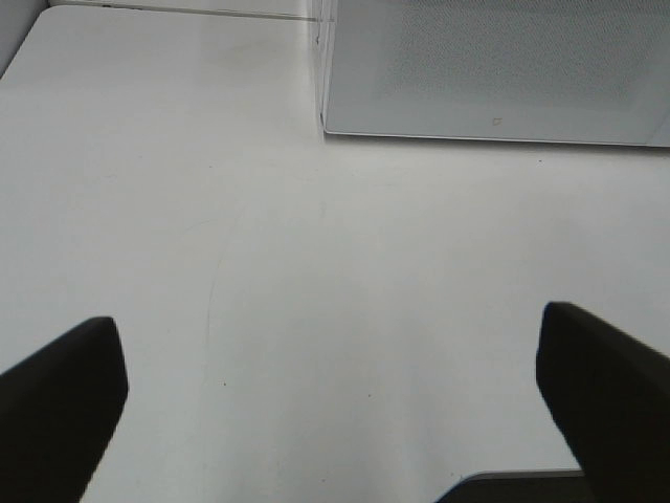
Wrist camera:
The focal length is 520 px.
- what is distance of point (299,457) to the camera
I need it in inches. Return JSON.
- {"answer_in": 13.5}
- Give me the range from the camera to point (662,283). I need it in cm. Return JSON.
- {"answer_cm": 45.8}
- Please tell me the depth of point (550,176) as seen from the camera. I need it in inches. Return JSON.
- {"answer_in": 21.1}
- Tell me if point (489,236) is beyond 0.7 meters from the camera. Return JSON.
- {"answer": false}
